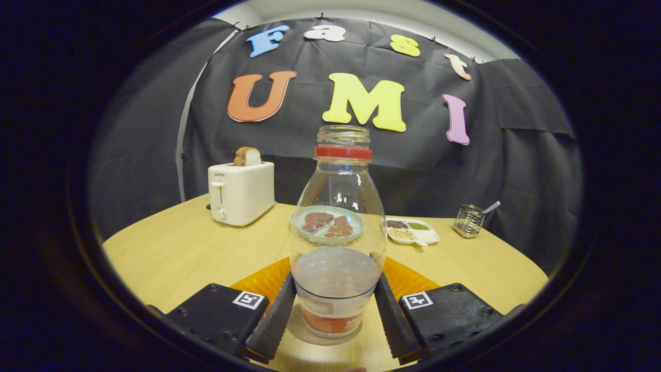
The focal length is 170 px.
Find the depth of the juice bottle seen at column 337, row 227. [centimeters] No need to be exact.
9 centimeters
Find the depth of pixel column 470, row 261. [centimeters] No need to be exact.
28 centimeters
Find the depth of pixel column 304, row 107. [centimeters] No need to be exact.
59 centimeters
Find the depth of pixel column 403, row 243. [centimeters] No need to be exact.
37 centimeters
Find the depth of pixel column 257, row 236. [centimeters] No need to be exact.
32 centimeters
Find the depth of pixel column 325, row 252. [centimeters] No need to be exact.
9 centimeters
